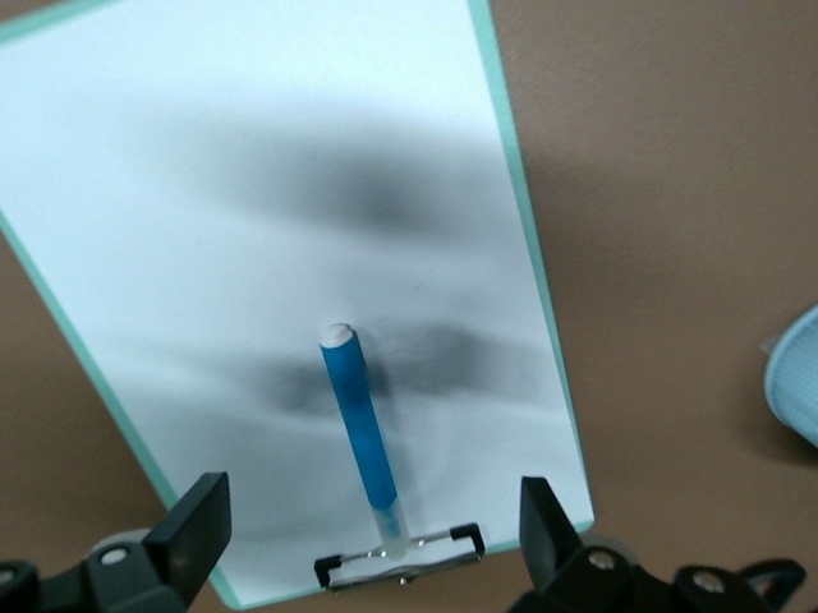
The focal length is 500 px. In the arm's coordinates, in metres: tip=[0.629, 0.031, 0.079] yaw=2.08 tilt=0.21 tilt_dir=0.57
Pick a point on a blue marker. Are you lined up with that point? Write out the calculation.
Blue marker: pixel (362, 434)
Where the gripper would land: (385, 378)
Error right in the image ≈ -0.011 m
Error up in the image ≈ -0.022 m
Image right, in the arm's axes = (cos(yaw), sin(yaw)) = (cos(2.08), sin(2.08)) = (-0.487, 0.873)
Image up, in the arm's axes = (-sin(yaw), cos(yaw)) = (-0.873, -0.487)
Move = error right × image right + error up × image up = -0.011 × (-0.487, 0.873) + (-0.022) × (-0.873, -0.487) = (0.025, 0.001) m
New position = tip + move = (0.629, 0.031) + (0.025, 0.001) = (0.654, 0.032) m
Length of the move = √(0.025² + 0.001²) = 0.025 m
Lined up (within 0.02 m)? 0.025 ≥ 0.02, so no
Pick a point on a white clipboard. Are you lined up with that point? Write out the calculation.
White clipboard: pixel (257, 192)
Where the gripper would land: (385, 378)
Error right in the image ≈ -0.052 m
Error up in the image ≈ 0.090 m
Image right, in the arm's axes = (cos(yaw), sin(yaw)) = (cos(2.08), sin(2.08)) = (-0.487, 0.873)
Image up, in the arm's axes = (-sin(yaw), cos(yaw)) = (-0.873, -0.487)
Move = error right × image right + error up × image up = -0.052 × (-0.487, 0.873) + 0.090 × (-0.873, -0.487) = (-0.053, -0.089) m
New position = tip + move = (0.629, 0.031) + (-0.053, -0.089) = (0.576, -0.058) m
Length of the move = √((-0.053)² + (-0.089)²) = 0.104 m
Lined up (within 0.02 m)? 0.104 ≥ 0.02, so no
